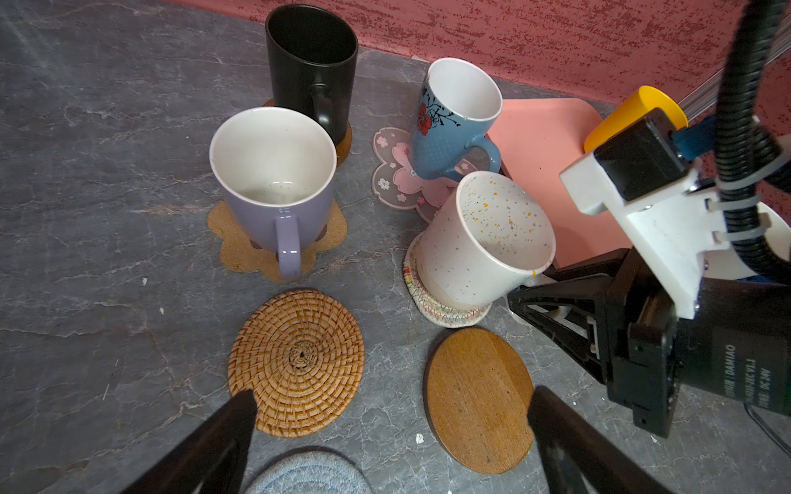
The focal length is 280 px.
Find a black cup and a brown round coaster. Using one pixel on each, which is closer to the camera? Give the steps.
Black cup: at (311, 42), depth: about 28.3 cm
Brown round coaster: at (298, 354), depth: about 23.3 cm
Depths: 23.3 < 28.3
Closer to the camera: brown round coaster
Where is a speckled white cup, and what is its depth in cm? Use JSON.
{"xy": [471, 241], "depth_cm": 19.3}
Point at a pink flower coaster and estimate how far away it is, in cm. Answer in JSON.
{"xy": [399, 187], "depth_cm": 33.6}
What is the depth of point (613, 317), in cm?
15.5
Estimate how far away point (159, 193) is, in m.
0.264
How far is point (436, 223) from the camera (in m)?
0.228
